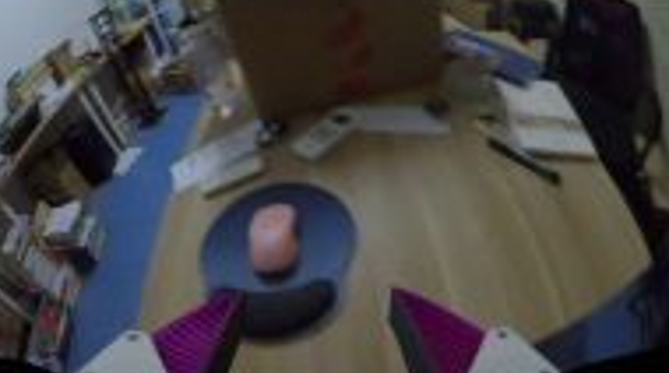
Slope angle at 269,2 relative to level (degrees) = 88
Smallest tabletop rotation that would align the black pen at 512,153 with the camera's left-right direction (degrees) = 49
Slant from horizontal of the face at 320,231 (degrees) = 1
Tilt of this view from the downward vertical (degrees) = 42
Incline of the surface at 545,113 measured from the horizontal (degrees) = 1
